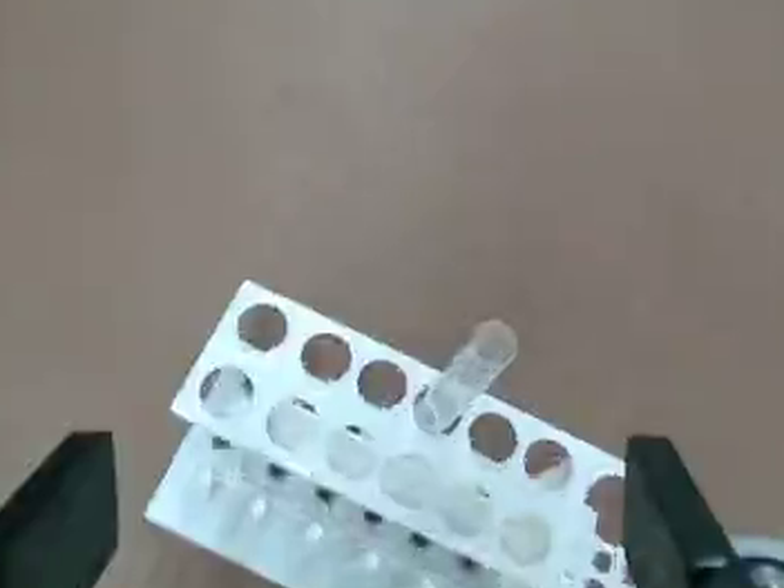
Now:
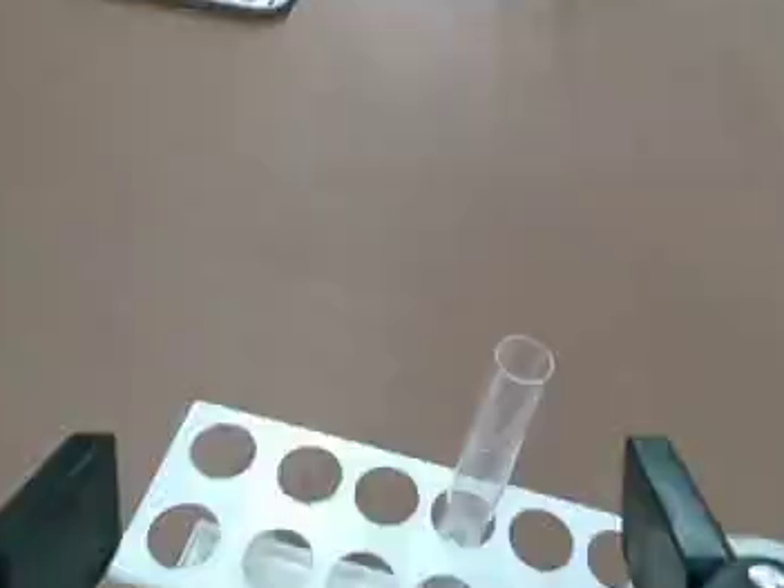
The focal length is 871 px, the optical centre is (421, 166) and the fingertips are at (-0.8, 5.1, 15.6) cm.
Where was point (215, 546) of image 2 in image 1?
[249, 403]
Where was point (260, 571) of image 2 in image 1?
[280, 428]
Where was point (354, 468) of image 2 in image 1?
[361, 357]
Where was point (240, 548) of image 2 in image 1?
[266, 408]
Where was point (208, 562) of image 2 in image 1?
[242, 415]
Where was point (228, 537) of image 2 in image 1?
[259, 398]
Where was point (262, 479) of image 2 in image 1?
[289, 355]
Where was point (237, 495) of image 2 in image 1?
[269, 365]
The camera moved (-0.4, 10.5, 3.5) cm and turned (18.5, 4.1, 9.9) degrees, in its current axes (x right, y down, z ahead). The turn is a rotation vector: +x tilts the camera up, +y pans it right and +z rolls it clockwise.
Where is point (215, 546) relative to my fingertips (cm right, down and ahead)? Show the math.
Match in image 1: (249, 403)
Lens distortion: small
Without the rotation = (249, 403) rotated by (-18.5, -4.1, -9.9) degrees = (227, 793)
Shift in y = 793 − 546 = 247 px
Pixels from centre = 793 − 166 = 627 px
Depth = (focal length × move down − pixels from centre × move ahead) / shift = (871 × 10.5 − 627 × 3.5) / 247 = (9145.5 − 2194.5) / 247 = 6951 / 247 = 28.1 cm
Right of the camera = (x − centre x) × depth / focal length = (215 − 421) × 28.1 / 871 = -6.6 cm
Down from the camera = (y − centre y) × depth / focal length = (546 − 166) × 28.1 / 871 = 12.3 cm
Offset = (right, down, depth) − fingertips = (-6.6, 12.3, 28.1) − (-0.8, 5.1, 15.6) = (-5.8, 7.2, 12.5) cm
Would the fingertips close on that exact spot? no
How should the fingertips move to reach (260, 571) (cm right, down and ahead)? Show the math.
Match in image 1: (280, 428)
Lens distortion: small
Without the rotation = (280, 428) rotated by (-18.5, -4.1, -9.9) degrees = (268, 819)
Shift in y = 819 − 571 = 248 px
Pixels from centre = 819 − 166 = 653 px
Depth = (focal length × move down − pixels from centre × move ahead) / shift = (871 × 10.5 − 653 × 3.5) / 248 = (9145.5 − 2285.5) / 248 = 6860 / 248 = 27.7 cm
Right of the camera = (x − centre x) × depth / focal length = (260 − 421) × 27.7 / 871 = -5.1 cm
Down from the camera = (y − centre y) × depth / focal length = (571 − 166) × 27.7 / 871 = 12.9 cm
Offset = (right, down, depth) − fingertips = (-5.1, 12.9, 27.7) − (-0.8, 5.1, 15.6) = (-4.3, 7.8, 12.1) cm
Would the fingertips close on that exact spot? no
